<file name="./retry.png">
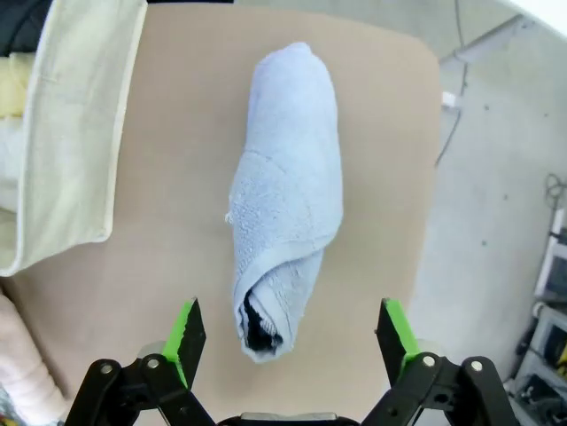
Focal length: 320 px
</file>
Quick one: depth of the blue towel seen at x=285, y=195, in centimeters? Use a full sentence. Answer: The scene depth at the blue towel seen at x=285, y=195 is 19.1 cm.
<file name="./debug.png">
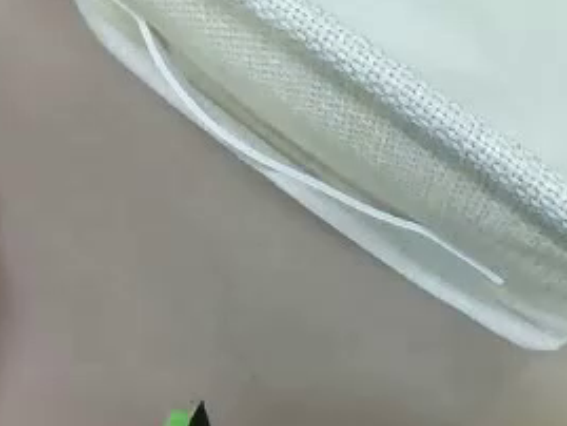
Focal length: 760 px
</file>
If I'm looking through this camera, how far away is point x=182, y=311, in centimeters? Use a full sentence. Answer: From where the picture was taken, point x=182, y=311 is about 25.3 cm away.
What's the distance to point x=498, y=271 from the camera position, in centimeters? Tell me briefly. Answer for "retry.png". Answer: Point x=498, y=271 lies at roughly 130.1 cm from the camera.
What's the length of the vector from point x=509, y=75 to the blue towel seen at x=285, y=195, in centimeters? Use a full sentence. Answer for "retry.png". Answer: Taking depth into account, point x=509, y=75 and the blue towel seen at x=285, y=195 are 161.1 cm apart.
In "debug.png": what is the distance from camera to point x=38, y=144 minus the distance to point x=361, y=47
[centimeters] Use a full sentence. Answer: Point x=38, y=144 is farther from the camera than point x=361, y=47 by 14.8 cm.
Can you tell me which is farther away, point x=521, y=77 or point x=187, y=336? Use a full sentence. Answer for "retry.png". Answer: When point x=521, y=77 and point x=187, y=336 are compared by camera distance, the farther is point x=521, y=77.
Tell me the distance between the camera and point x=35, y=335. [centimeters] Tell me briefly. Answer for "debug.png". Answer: In camera coordinates, point x=35, y=335 has a depth of 25.3 cm.
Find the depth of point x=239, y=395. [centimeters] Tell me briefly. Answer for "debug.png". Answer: Measured from the camera, point x=239, y=395 is 24.8 cm away.
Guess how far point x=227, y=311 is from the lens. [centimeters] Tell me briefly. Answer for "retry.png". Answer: The photo places point x=227, y=311 at a depth of 32.9 cm.
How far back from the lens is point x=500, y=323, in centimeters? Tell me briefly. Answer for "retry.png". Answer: The camera is separated from point x=500, y=323 by 134.4 cm.
